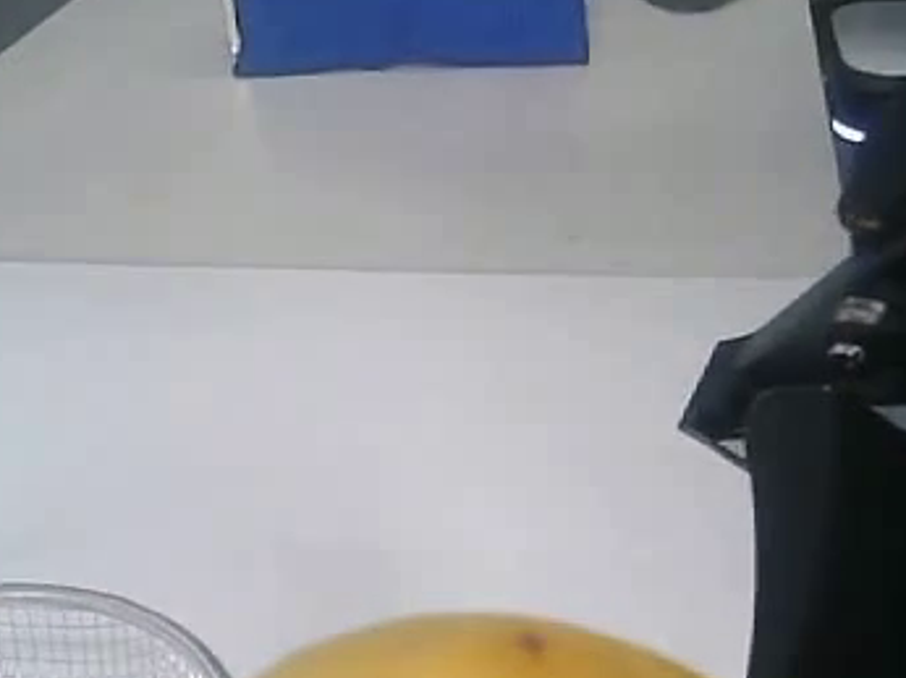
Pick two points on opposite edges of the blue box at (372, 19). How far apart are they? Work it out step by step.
Real span ≈ 28.7 cm
Edges: (234, 19), (585, 19)
Span in pixels = 585 - 234 = 351 px
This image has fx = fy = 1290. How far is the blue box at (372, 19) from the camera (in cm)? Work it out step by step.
Distance = focal length · real span / span in pixels = 1290 · 28.7 / 351 = 105.5 cm
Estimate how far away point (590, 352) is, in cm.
66.4
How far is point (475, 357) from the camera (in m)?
0.671
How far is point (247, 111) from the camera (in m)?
1.021
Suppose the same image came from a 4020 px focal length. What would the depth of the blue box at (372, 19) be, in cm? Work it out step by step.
Distance = focal length · real span / span in pixels = 4020 · 28.7 / 351 = 328.7 cm
